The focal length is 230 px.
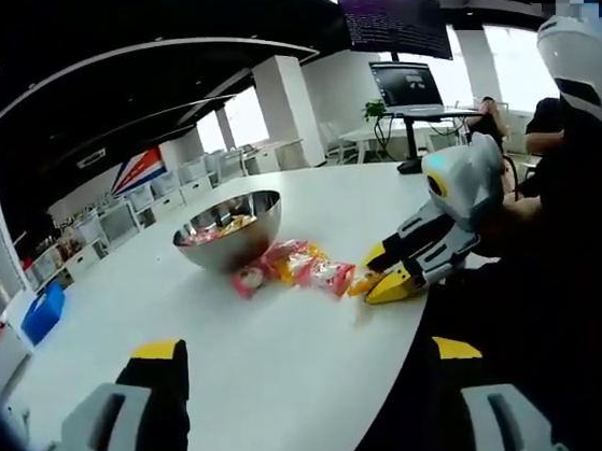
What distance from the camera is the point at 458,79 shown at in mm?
2665

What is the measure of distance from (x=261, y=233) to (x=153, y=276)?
33.5 cm

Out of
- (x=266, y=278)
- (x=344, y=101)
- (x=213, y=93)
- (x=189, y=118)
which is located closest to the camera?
(x=266, y=278)

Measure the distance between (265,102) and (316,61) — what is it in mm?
1601

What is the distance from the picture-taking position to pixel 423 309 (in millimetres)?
198

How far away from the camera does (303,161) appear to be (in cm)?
415.6

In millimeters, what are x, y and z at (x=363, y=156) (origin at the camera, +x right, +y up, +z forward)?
(652, 730, 2253)

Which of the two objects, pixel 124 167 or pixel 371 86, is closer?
pixel 371 86

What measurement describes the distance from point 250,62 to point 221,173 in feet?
9.227

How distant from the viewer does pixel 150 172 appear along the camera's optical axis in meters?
6.156

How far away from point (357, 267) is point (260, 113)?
218.14 inches

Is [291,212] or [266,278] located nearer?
[266,278]

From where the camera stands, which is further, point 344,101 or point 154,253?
point 344,101

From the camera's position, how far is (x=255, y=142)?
17.524ft

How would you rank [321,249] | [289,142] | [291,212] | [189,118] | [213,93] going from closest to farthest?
[321,249]
[291,212]
[289,142]
[213,93]
[189,118]

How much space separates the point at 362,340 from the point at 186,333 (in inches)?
8.89

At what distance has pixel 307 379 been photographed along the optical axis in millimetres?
167

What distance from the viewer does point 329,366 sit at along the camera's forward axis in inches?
6.85

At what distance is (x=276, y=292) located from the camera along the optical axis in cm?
29.3

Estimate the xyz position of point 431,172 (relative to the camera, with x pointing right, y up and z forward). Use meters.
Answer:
(0.117, 0.049, 0.177)

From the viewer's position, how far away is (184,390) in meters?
0.065

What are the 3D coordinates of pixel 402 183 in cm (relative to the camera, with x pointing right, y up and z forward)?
(25.4, 10.8, 52.7)

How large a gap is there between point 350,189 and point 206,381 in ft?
1.715
